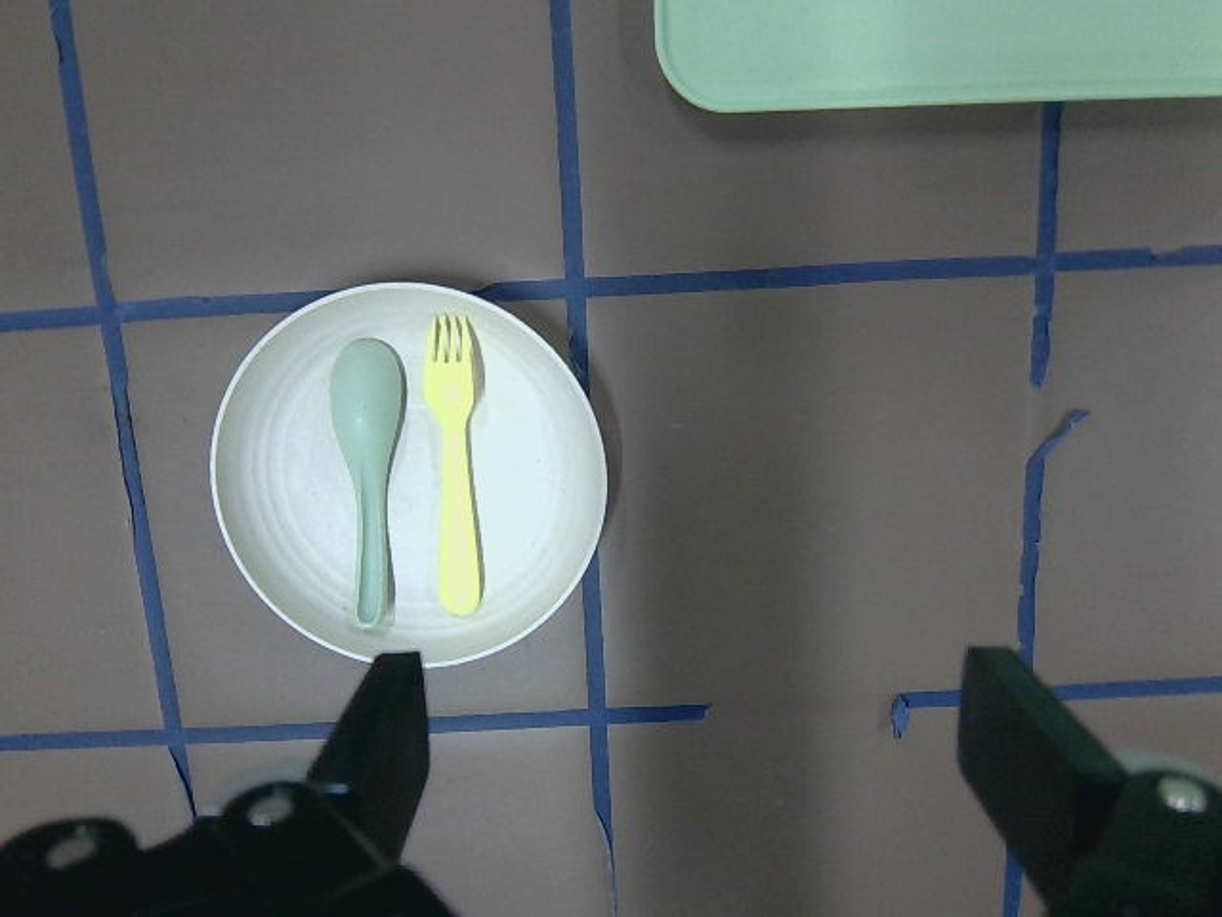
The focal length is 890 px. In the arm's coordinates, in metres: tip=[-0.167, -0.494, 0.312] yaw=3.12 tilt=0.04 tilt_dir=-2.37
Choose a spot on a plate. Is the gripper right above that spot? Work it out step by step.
Plate: pixel (526, 478)
Where the gripper would land: (645, 421)
Gap right in the picture ≈ -0.064 m
Gap up in the picture ≈ -0.029 m
Picture right, in the arm's axes = (cos(yaw), sin(yaw)) = (cos(3.12), sin(3.12)) = (-1.000, 0.022)
Picture up, in the arm's axes = (-sin(yaw), cos(yaw)) = (-0.022, -1.000)
Move = gap right × picture right + gap up × picture up = -0.064 × (-1.000, 0.022) + (-0.029) × (-0.022, -1.000) = (0.065, 0.028) m
Goal = tip + move = (-0.167, -0.494) + (0.065, 0.028) = (-0.102, -0.466) m
Length of the move = √(0.065² + 0.028²) = 0.071 m
Lined up (within 0.02 m)? 0.071 ≥ 0.02, so no
